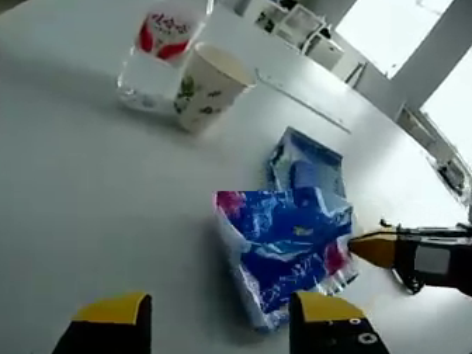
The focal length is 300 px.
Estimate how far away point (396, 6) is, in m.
3.114
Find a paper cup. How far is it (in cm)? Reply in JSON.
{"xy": [217, 77], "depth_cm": 26.6}
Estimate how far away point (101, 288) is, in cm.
15.6
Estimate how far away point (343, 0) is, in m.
4.053
